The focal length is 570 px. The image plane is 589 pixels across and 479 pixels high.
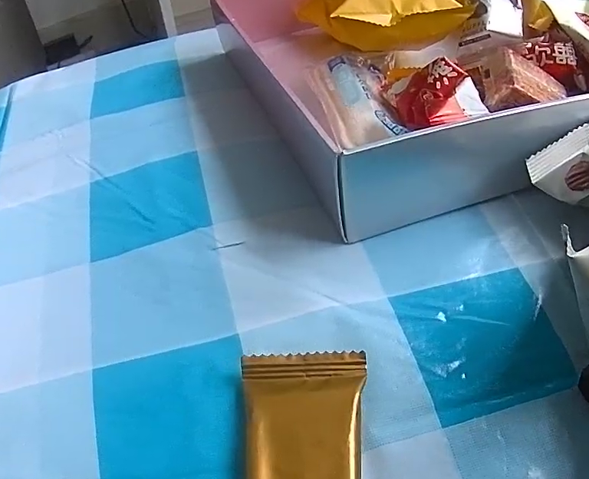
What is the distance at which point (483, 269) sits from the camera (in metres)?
0.22

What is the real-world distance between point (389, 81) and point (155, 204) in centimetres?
13.6

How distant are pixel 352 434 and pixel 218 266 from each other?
0.311ft

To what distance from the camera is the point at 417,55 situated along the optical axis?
308mm

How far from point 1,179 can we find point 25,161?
0.054ft

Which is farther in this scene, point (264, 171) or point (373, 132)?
point (264, 171)

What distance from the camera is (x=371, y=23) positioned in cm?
26.8

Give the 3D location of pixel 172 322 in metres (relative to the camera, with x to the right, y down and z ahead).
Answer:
(-0.045, 0.030, 0.209)

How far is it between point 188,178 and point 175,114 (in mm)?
59

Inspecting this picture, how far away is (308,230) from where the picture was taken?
0.24 meters

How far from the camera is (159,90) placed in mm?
328

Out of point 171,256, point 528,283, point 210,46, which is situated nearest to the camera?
point 528,283

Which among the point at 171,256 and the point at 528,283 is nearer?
the point at 528,283

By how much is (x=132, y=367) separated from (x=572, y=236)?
18.4cm

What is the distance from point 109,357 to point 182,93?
178 mm

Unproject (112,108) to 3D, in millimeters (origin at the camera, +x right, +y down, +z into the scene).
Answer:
(-105, -80, 321)

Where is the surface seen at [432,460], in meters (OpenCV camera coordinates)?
(0.043, 0.067, 0.164)

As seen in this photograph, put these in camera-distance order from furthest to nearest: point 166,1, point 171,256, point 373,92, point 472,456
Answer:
point 166,1 > point 373,92 > point 171,256 > point 472,456

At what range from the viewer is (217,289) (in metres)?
0.22

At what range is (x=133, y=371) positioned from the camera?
195 millimetres

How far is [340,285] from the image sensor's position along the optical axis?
0.705ft

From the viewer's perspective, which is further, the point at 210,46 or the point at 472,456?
the point at 210,46

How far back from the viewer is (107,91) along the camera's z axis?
0.34m
